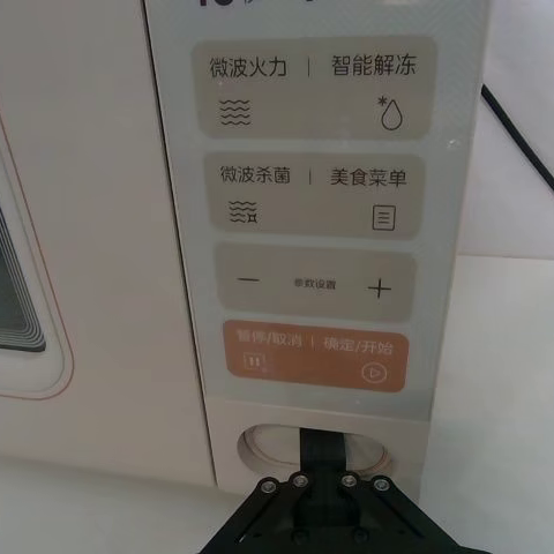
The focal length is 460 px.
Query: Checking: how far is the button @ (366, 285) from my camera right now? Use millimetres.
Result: In camera coordinates, the button @ (366, 285) has a depth of 130 millimetres.
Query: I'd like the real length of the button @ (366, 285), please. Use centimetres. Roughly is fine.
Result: In real life, the button @ (366, 285) is about 6 centimetres long.
